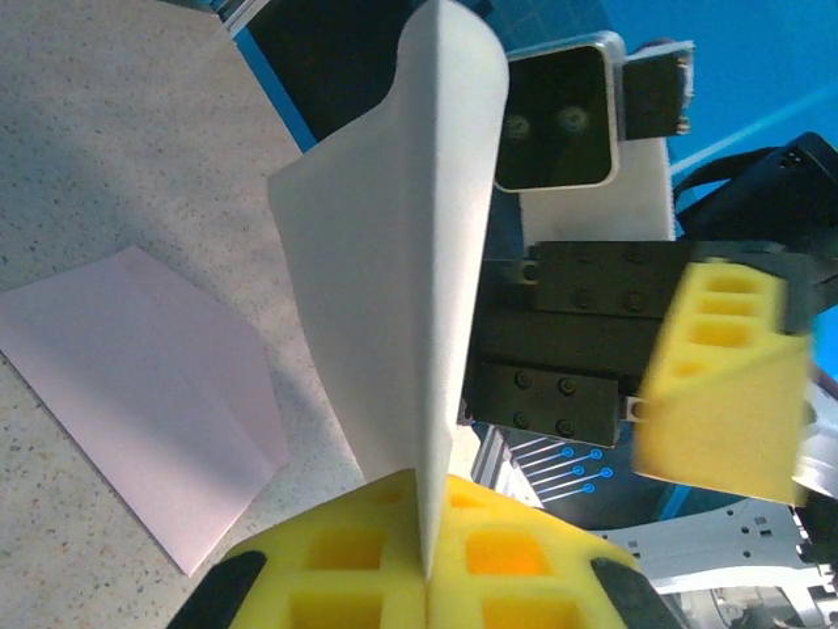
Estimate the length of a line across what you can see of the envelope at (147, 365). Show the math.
Real size ≈ 21.9 cm
Edge pixels: (70, 270), (255, 497)
Size in the image = √((255 - 70)² + (497 - 270)²) = 293 px
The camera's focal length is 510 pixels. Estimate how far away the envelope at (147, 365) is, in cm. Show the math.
Distance = focal length × real size / size in the image = 510 × 21.9 / 293 = 38.1 cm
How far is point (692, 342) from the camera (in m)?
0.103
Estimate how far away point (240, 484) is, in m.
0.404
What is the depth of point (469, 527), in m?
0.072
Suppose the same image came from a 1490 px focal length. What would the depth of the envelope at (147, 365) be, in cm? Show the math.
Distance = focal length × real size / size in the image = 1490 × 21.9 / 293 = 111.4 cm
